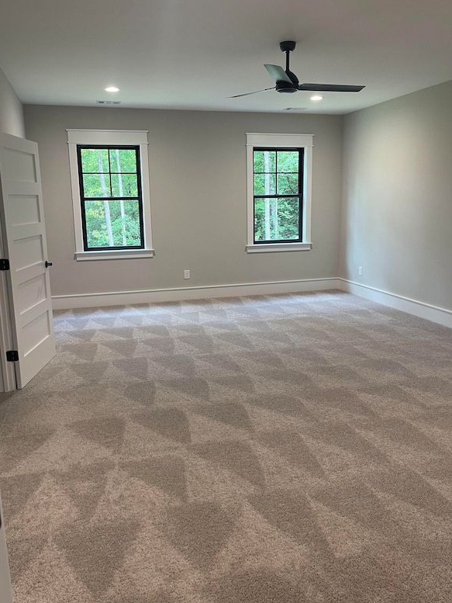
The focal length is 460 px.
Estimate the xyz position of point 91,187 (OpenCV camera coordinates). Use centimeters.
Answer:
(-186, -157, 637)

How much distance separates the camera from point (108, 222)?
6.56 metres

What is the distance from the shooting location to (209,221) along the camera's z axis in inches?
267

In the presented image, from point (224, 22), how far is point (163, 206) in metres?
3.59

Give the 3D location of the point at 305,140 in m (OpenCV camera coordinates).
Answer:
(1.20, -2.43, 6.90)

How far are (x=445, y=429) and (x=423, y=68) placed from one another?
337cm

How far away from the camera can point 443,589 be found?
1731mm

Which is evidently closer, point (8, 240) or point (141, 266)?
point (8, 240)

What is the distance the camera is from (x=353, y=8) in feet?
9.57

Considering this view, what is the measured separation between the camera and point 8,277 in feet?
11.9

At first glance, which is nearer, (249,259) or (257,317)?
(257,317)

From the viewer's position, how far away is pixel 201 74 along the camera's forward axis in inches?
174

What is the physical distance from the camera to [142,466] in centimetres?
260

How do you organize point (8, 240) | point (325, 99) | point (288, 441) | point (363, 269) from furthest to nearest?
point (363, 269)
point (325, 99)
point (8, 240)
point (288, 441)

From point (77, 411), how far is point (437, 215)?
4.34 m

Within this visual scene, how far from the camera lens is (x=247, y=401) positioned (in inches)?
134

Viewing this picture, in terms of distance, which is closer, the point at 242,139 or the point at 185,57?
the point at 185,57

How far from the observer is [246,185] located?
681 cm

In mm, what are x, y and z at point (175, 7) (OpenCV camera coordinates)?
(-316, -1845, 2869)

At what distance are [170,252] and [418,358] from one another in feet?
12.4

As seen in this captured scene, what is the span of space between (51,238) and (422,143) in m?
4.88

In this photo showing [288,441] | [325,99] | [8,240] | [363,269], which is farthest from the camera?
[363,269]

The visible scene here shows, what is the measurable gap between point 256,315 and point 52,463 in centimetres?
358
